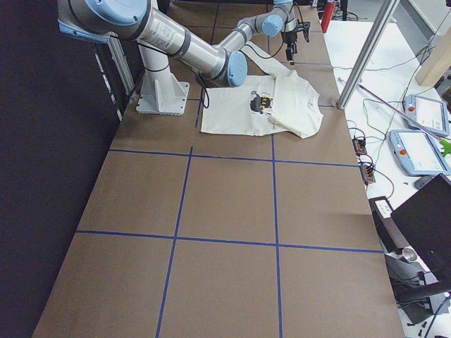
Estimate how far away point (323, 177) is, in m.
1.186
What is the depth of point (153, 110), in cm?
140.7
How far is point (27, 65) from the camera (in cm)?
77.8
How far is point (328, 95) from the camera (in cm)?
150.2
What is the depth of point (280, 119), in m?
1.381
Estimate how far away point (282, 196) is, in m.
1.125
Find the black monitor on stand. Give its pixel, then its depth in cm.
(415, 236), 92.7 cm
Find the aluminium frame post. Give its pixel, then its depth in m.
(386, 11), 1.015 m
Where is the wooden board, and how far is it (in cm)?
(437, 63), 159.2 cm
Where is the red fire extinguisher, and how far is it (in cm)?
(328, 11), 196.7 cm
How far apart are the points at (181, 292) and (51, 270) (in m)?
0.504
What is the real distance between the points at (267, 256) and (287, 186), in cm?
32.5
